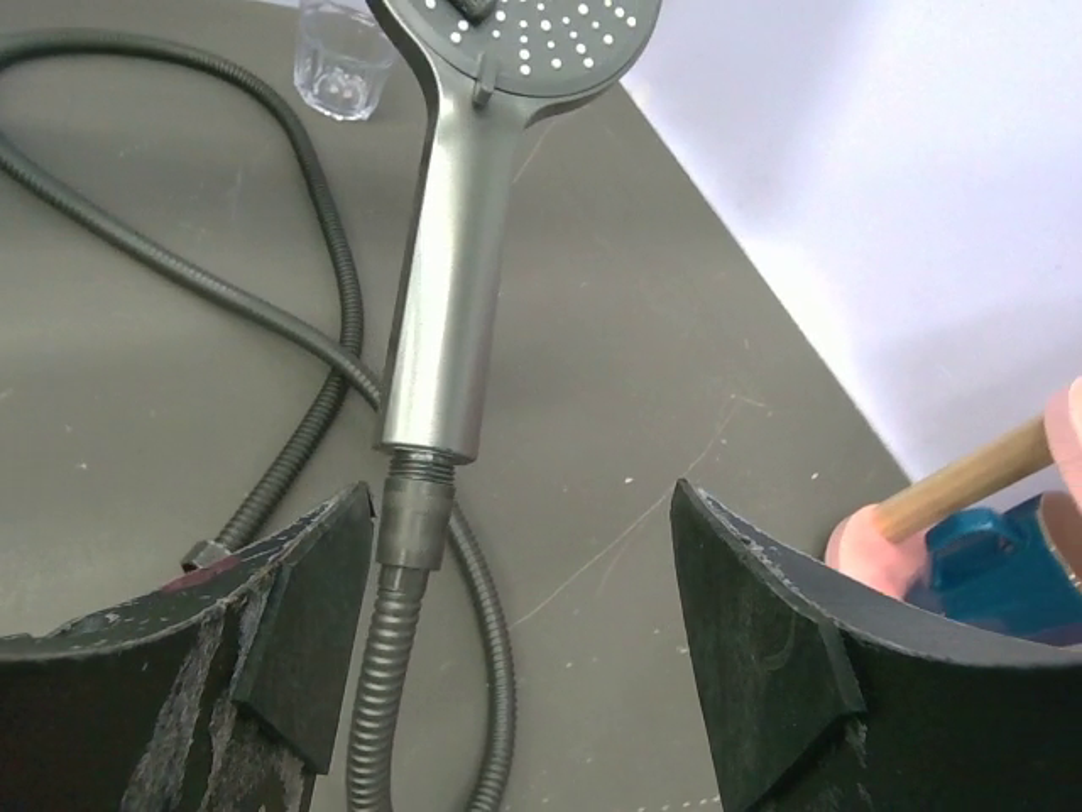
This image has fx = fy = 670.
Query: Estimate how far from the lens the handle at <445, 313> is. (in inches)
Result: That's 8.2 inches.
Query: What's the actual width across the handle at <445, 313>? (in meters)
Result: I'd say 0.032 meters.
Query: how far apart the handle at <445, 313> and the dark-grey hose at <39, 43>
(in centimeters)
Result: They're about 42.8 centimeters apart.
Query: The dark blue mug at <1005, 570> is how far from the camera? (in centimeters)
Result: It's about 37.4 centimeters away.
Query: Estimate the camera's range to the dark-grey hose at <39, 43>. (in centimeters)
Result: Around 43.0 centimeters.
